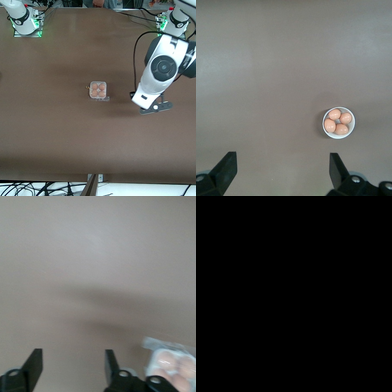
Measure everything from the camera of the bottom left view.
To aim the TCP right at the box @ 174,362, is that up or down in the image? Down
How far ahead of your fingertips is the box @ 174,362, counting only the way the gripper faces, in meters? Roughly 0.22 m
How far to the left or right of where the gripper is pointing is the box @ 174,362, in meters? Right by 0.22 m
